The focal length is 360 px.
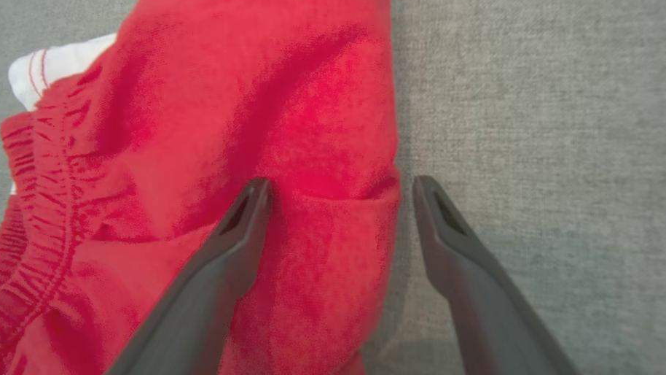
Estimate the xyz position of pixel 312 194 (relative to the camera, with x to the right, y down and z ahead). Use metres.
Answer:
(-0.006, 0.002, 0.105)

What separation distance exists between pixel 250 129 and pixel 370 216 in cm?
4.2

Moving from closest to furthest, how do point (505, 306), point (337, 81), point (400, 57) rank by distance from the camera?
point (505, 306) → point (337, 81) → point (400, 57)

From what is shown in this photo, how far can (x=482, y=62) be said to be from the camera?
109mm

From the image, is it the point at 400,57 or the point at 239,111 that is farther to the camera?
the point at 400,57

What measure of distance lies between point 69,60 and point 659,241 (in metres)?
0.213

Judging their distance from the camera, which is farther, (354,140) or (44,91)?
(44,91)

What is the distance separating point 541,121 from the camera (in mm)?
103

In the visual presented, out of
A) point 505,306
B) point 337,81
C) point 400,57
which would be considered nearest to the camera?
point 505,306

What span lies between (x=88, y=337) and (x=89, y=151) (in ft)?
0.210

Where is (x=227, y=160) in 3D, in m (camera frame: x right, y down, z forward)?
(-0.030, -0.008, 0.104)

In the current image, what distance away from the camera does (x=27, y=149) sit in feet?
0.429

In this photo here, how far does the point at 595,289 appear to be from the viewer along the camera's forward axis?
98mm

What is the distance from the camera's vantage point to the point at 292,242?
0.346ft

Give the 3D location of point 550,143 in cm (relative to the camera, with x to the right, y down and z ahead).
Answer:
(6.2, -1.3, 10.2)

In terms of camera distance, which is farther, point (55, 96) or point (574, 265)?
point (55, 96)

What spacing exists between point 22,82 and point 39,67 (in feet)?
0.038

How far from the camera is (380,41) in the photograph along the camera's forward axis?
0.094 meters

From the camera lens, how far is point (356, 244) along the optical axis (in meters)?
0.101

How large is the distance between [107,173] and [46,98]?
0.037 metres

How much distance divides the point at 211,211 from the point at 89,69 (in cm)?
6.6

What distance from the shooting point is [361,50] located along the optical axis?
94 mm

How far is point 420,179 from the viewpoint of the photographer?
0.103m
